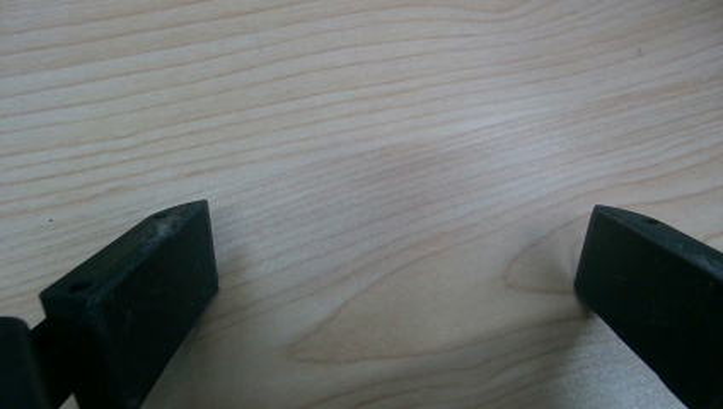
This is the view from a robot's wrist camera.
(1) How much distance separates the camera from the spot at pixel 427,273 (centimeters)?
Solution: 9.7 cm from the camera.
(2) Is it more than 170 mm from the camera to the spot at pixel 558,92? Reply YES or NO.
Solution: NO
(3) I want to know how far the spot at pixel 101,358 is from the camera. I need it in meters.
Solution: Depth: 0.054 m.
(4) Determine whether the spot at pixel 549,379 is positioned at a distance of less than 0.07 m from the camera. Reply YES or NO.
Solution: NO
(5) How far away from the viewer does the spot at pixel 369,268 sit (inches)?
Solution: The camera is 3.9 in from the spot at pixel 369,268.
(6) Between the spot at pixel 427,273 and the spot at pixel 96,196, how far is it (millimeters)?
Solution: Looks like 97 mm.
